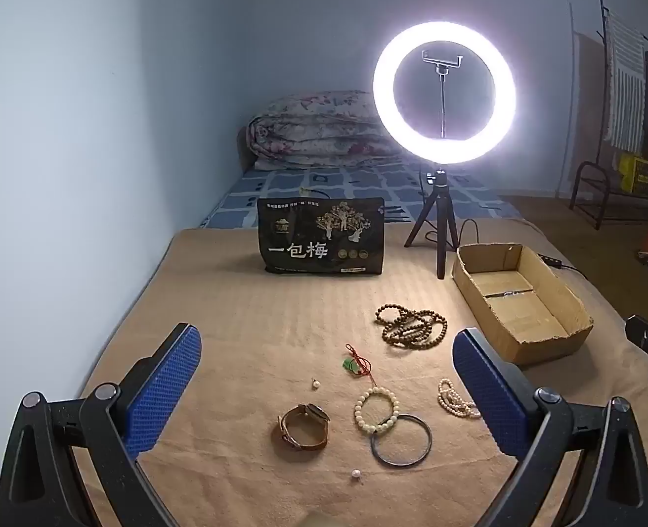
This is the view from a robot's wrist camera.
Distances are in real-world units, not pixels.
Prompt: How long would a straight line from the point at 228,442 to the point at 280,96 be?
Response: About 168.8 cm.

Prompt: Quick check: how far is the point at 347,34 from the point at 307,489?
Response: About 183.3 cm.

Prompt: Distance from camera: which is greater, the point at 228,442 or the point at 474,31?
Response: The point at 474,31.

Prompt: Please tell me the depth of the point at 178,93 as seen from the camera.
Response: About 65.7 cm.

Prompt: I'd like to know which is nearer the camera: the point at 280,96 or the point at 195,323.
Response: The point at 195,323.

